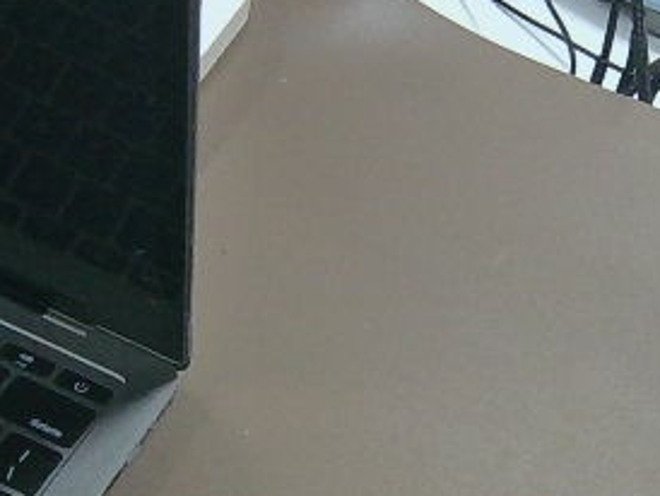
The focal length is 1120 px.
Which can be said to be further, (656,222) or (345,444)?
(656,222)

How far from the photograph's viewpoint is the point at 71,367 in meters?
0.351

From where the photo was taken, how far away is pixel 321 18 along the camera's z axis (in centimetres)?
51.8

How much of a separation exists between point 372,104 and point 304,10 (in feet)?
0.209

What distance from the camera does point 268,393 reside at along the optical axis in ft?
1.198

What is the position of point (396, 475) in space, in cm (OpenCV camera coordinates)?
(2.1, 7.2, 35.2)

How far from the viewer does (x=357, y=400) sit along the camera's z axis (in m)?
0.370

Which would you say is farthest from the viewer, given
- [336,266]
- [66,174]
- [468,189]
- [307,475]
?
[468,189]

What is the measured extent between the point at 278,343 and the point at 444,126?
150 mm

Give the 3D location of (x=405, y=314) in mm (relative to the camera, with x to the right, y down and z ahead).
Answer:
(27, 24, 403)

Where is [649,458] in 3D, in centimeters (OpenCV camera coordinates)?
(11.1, 7.3, 37.8)

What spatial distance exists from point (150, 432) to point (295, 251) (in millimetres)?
98

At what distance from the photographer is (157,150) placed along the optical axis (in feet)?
0.948

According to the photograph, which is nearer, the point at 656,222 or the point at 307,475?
the point at 307,475

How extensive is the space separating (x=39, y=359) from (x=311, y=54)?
0.206 m

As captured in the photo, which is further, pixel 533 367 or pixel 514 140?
pixel 514 140

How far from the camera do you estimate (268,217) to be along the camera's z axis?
1.387 ft

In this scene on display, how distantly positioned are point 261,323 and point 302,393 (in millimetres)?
31

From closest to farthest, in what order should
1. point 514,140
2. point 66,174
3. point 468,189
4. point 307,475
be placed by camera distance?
point 66,174
point 307,475
point 468,189
point 514,140

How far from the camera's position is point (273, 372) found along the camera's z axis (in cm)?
37.2

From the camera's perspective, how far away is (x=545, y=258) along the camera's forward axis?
44.0cm

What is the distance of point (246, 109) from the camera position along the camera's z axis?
1.518 ft

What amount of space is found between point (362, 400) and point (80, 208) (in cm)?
11.2
